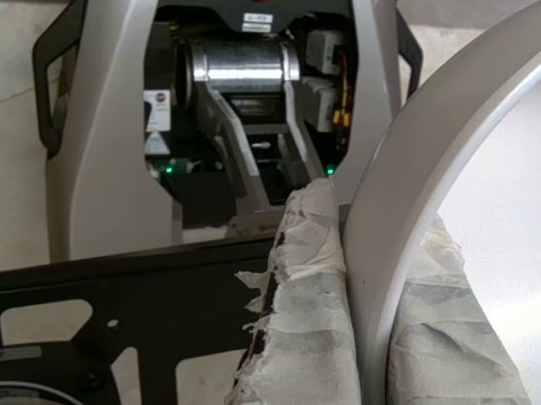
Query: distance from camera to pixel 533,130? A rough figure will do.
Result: 123mm.
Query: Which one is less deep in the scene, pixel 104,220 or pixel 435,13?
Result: Pixel 104,220.
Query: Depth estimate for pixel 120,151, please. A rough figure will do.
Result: 860mm.
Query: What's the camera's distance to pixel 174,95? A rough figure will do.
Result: 911mm.
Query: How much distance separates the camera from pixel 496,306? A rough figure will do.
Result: 137mm.
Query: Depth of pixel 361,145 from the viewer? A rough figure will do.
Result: 993mm.
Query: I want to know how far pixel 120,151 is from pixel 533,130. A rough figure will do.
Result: 781mm.
